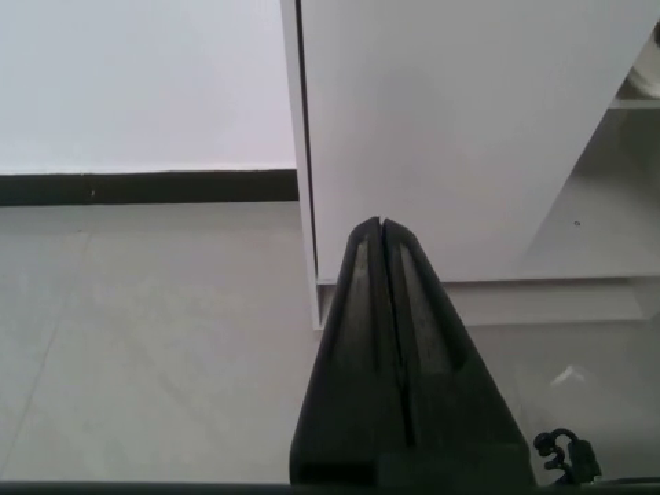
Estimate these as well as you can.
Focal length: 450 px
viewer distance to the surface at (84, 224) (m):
0.738
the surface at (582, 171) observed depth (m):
0.623
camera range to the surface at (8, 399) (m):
0.582
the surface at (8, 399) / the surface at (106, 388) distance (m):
0.123
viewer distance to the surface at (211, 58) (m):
0.581
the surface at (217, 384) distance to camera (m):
0.594
